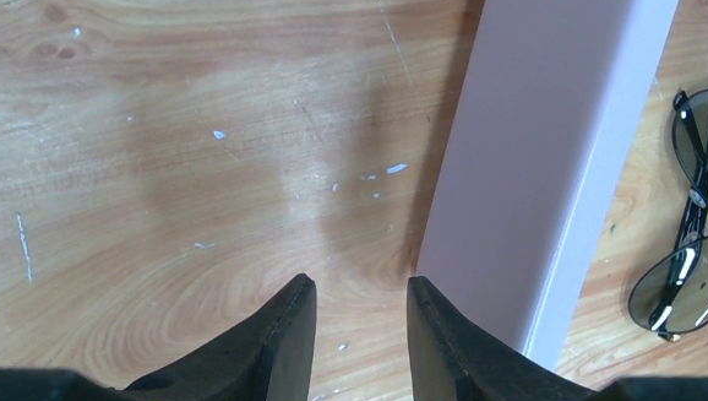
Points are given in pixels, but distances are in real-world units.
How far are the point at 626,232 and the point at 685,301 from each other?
78mm

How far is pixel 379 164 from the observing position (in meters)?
0.208

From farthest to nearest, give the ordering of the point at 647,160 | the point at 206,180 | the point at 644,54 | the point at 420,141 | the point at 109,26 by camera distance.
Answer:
1. the point at 647,160
2. the point at 420,141
3. the point at 206,180
4. the point at 109,26
5. the point at 644,54

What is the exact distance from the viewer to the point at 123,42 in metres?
0.163

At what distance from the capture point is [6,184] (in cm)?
16.1

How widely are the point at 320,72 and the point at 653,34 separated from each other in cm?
10.4

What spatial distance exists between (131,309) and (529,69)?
0.505 feet

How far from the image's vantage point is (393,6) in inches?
7.62

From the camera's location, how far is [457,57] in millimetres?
209

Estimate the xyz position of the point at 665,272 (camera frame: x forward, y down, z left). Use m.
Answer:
(0.294, 0.041, -0.176)

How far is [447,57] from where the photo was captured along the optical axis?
207mm

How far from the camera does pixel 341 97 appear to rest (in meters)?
0.195

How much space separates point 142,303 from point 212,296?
2.4 centimetres

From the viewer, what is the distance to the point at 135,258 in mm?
181

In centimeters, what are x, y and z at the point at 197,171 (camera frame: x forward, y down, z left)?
(18.2, -1.0, 5.3)

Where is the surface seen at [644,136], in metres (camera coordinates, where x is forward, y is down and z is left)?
(0.260, -0.032, -0.145)

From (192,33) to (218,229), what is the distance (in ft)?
0.219

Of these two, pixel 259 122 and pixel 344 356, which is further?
pixel 344 356

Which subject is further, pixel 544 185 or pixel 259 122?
pixel 259 122

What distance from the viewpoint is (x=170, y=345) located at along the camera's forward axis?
0.194 meters

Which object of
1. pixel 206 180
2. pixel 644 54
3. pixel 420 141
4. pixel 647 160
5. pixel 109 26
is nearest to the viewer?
pixel 644 54

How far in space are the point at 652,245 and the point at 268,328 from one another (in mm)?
258
